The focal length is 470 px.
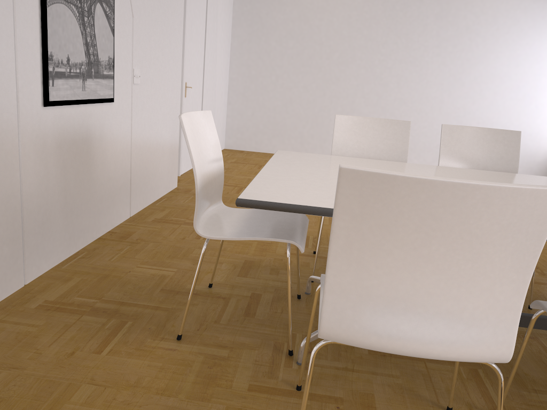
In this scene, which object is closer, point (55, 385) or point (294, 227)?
point (55, 385)

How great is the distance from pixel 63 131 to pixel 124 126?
80cm

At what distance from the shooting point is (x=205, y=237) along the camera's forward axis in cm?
192

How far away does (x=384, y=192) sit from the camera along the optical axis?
1012 millimetres

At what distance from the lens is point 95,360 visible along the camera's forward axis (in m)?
1.81

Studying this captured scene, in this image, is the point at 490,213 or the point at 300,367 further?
the point at 300,367

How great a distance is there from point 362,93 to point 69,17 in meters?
5.32

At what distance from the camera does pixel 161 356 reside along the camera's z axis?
6.15ft

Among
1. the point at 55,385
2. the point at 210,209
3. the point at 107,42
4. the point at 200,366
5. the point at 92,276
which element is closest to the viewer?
the point at 55,385

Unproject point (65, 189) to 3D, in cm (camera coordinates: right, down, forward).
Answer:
(-117, -3, 265)

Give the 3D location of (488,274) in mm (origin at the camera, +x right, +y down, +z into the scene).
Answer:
(494, 182, 1087)

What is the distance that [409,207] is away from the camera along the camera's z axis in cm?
102

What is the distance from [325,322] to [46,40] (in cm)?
199

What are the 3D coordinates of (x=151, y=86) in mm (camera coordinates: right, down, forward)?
(-970, -866, 3766)

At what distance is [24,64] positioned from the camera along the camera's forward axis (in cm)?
218

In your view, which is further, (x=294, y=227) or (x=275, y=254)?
(x=275, y=254)

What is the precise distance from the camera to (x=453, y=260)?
1.07 metres

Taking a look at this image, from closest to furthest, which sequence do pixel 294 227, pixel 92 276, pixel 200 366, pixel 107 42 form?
pixel 200 366
pixel 294 227
pixel 92 276
pixel 107 42

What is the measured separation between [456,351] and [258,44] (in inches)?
262

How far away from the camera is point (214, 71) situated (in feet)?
21.1

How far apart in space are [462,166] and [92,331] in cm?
227

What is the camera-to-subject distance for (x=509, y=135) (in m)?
2.91

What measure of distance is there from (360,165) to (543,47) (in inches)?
232
